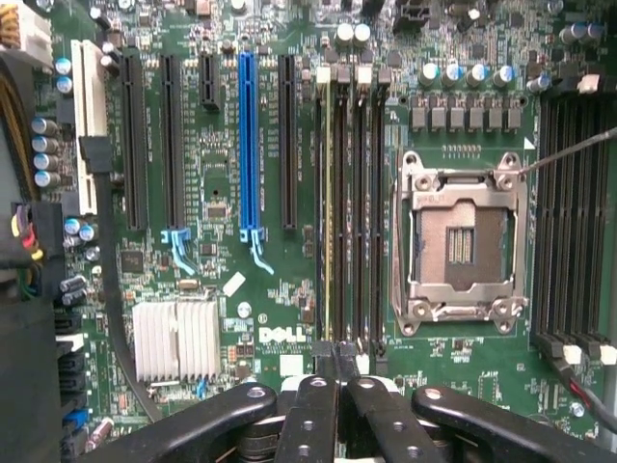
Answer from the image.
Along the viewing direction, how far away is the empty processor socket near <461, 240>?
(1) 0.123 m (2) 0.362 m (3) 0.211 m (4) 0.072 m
3
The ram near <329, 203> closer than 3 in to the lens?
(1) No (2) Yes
1
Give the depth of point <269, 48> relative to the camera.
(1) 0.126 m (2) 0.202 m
2
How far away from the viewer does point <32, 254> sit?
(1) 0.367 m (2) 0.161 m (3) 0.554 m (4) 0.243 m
2
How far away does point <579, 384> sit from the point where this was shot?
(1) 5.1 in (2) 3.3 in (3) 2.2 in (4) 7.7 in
4
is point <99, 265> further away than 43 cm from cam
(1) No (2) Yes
1
